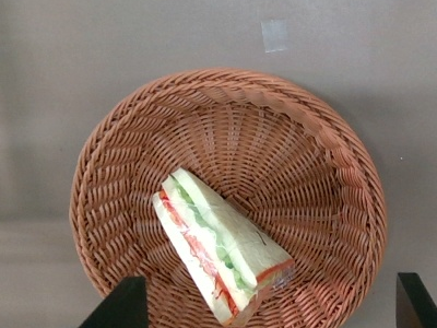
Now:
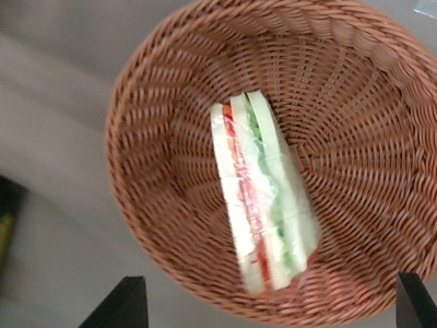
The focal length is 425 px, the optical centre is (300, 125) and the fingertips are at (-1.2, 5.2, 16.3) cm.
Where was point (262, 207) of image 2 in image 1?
[209, 252]
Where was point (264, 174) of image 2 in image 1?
[203, 227]
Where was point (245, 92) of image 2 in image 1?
[170, 174]
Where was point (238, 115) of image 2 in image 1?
[171, 193]
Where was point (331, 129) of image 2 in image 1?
[251, 169]
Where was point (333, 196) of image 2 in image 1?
[283, 221]
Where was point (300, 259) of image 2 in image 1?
[251, 277]
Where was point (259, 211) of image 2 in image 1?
[208, 256]
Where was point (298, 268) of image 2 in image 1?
[252, 285]
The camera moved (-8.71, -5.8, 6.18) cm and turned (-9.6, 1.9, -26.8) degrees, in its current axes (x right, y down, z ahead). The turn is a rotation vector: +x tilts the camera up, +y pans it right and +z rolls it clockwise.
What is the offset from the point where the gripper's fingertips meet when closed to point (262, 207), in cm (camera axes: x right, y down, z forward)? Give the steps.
Same point in image 1: (209, 252)
Lens distortion: small
Corrected for the turn = (209, 252) rotated by (9.6, -1.9, 26.8) degrees = (166, 125)
Parallax in x = 166 - 262 = -96 px
Pixels from centre = 166 - 300 = -134 px
Depth = (focal length * move right - pixels from centre * move ahead) / parallax = (425 * (-8.71) - (-134) * 6.18) / (-96) = (-3701.75 - (-828.12)) / (-96) = -2873.63 / (-96) = 29.9 cm
Right of the camera = (x - centre x) * depth / focal length = (262 - 300) * 29.9 / 425 = -2.7 cm
Down from the camera = (y - centre y) * depth / focal length = (207 - 125) * 29.9 / 425 = 5.8 cm
Offset = (right, down, depth) - fingertips = (-2.7, 5.8, 29.9) - (-1.2, 5.2, 16.3) = (-1.5, 0.6, 13.6) cm
Would closing now pinch that exact spot? no
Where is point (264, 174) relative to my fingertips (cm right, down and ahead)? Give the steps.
Same point in image 1: (203, 227)
Lens distortion: small
Corrected for the turn = (203, 227) rotated by (9.6, -1.9, 26.8) degrees = (171, 100)
Parallax in x = 171 - 264 = -93 px
Pixels from centre = 171 - 300 = -129 px
Depth = (focal length * move right - pixels from centre * move ahead) / parallax = (425 * (-8.71) - (-129) * 6.18) / (-93) = (-3701.75 - (-797.22)) / (-93) = -2904.53 / (-93) = 31.2 cm
Right of the camera = (x - centre x) * depth / focal length = (264 - 300) * 31.2 / 425 = -2.6 cm
Down from the camera = (y - centre y) * depth / focal length = (174 - 125) * 31.2 / 425 = 3.6 cm
Offset = (right, down, depth) - fingertips = (-2.6, 3.6, 31.2) - (-1.2, 5.2, 16.3) = (-1.4, -1.6, 14.9) cm
Would closing now pinch that exact spot? no
